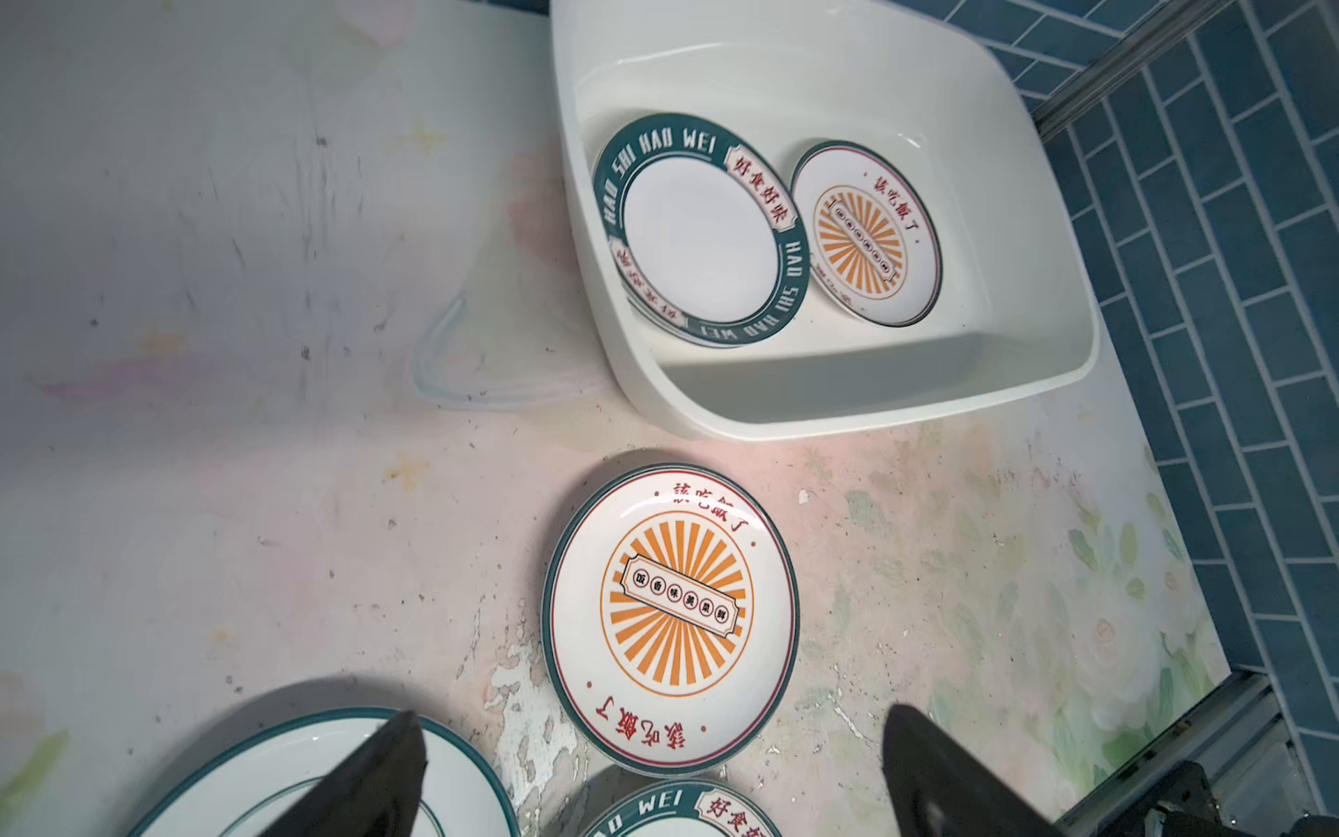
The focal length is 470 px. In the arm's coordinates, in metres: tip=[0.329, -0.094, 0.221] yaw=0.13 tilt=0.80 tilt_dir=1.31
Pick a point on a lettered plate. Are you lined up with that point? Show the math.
Lettered plate: at (704, 228)
Where the gripper would land if lowered straight down: (528, 627)
Error right in the picture ≈ 0.113 m
Error up in the picture ≈ 0.274 m
Picture right, in the arm's axes = (cos(yaw), sin(yaw)) = (cos(0.13), sin(0.13)) = (0.992, 0.130)
Picture up, in the arm's axes = (-sin(yaw), cos(yaw)) = (-0.130, 0.992)
Move = error right × picture right + error up × picture up = 0.113 × (0.992, 0.130) + 0.274 × (-0.130, 0.992) = (0.076, 0.286) m
Target = tip + move = (0.329, -0.094) + (0.076, 0.286) = (0.405, 0.192) m
Length of the move = √(0.076² + 0.286²) = 0.296 m
Lined up (within 0.02 m)? 0.296 ≥ 0.02, so no
